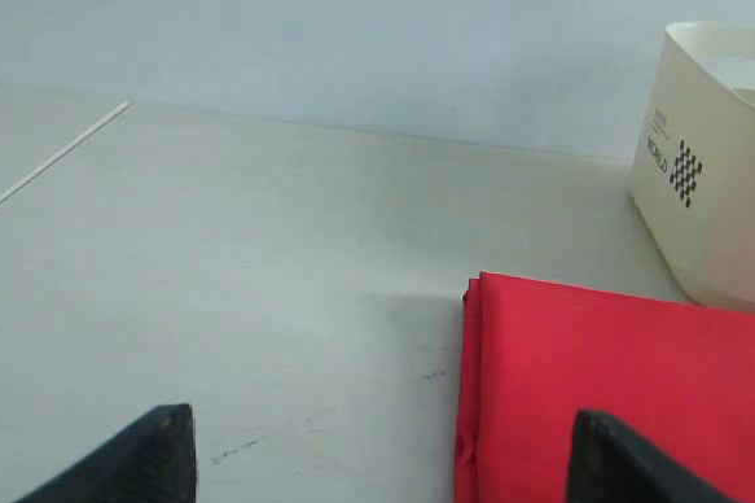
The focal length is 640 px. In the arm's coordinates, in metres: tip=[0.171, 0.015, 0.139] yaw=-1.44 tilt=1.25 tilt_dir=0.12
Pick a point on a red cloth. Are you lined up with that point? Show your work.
Red cloth: pixel (703, 379)
Spot straight below the gripper: below the picture
Offset right in the picture ≈ 0.185 m
Offset up in the picture ≈ 0.171 m
Picture right, in the arm's axes = (cos(yaw), sin(yaw)) = (cos(-1.44), sin(-1.44)) = (0.130, -0.991)
Picture up, in the arm's axes = (-sin(yaw), cos(yaw)) = (0.991, 0.130)
Move = offset right · picture right + offset up · picture up = 0.185 · (0.130, -0.991) + 0.171 · (0.991, 0.130) = (0.194, -0.161) m
Target = tip + move = (0.171, 0.015) + (0.194, -0.161) = (0.365, -0.146) m
Distance to move = √(0.194² + (-0.161)²) = 0.252 m
Lined up (within 0.02 m)? 0.252 ≥ 0.02, so no
